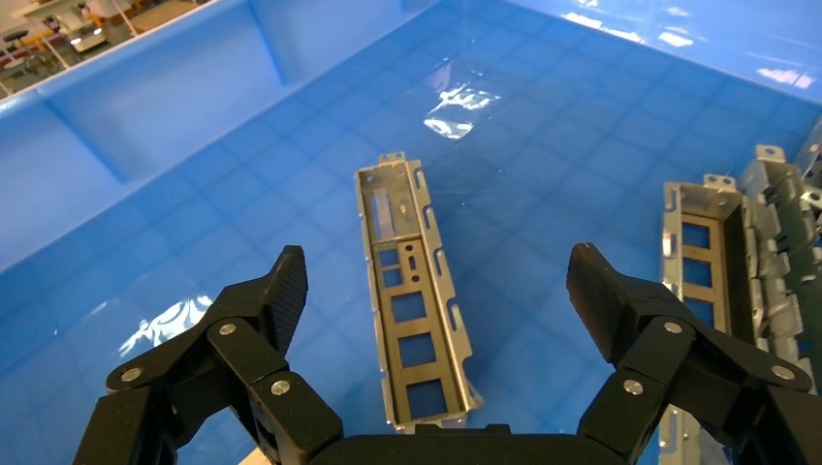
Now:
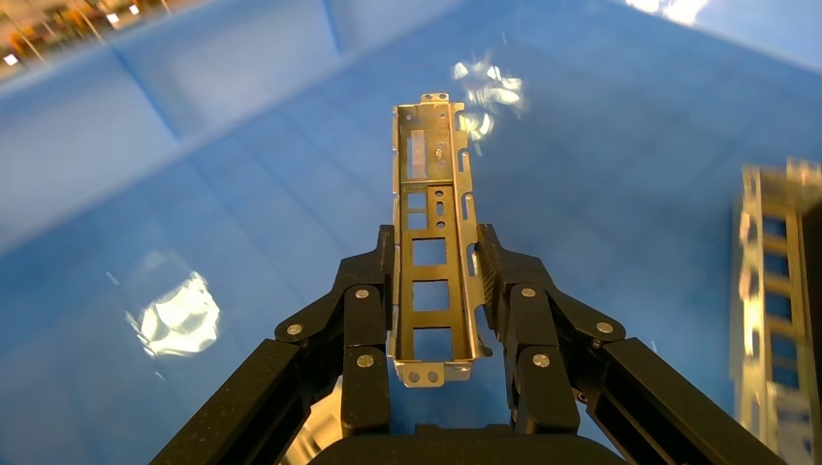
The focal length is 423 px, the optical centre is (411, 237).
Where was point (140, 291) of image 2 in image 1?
[85, 347]
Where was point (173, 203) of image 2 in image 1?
[119, 251]
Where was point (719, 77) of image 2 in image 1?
[654, 87]
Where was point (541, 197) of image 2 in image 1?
[489, 218]
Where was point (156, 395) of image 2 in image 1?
hidden
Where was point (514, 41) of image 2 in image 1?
[458, 62]
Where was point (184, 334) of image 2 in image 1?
hidden
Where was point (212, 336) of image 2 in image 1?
hidden
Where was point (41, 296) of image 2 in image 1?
out of view
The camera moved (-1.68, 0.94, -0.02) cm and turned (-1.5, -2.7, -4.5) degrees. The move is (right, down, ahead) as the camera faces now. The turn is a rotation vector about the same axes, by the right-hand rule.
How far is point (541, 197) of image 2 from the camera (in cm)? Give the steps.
Same point in image 1: (489, 218)
Lens distortion: small
With the camera's turn undone = (489, 218) rotated by (1.5, 2.7, 4.5) degrees = (512, 214)
Shift in x = 512 - 541 = -29 px
Pixels from centre = 512 - 411 = 101 px
Depth = (focal length · move right - pixels from centre · move ahead) / shift = (423 · (-1.68) - 101 · (-0.02)) / (-29) = (-710.64 - (-2.02)) / (-29) = -708.62 / (-29) = 24.4 cm
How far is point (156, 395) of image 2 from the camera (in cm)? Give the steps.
Same point in image 1: hidden, so can't triangulate
Estimated depth ≈ 19.9 cm
